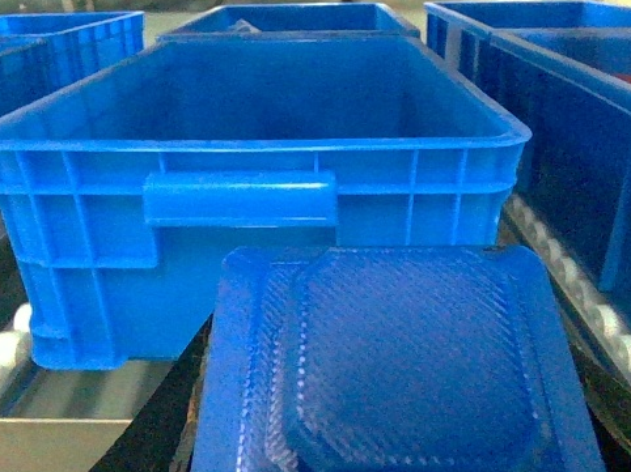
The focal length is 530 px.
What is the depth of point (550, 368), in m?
0.07
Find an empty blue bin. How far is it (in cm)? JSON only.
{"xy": [245, 185], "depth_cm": 27.1}
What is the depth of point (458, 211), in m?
0.29
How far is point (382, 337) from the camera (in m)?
0.07
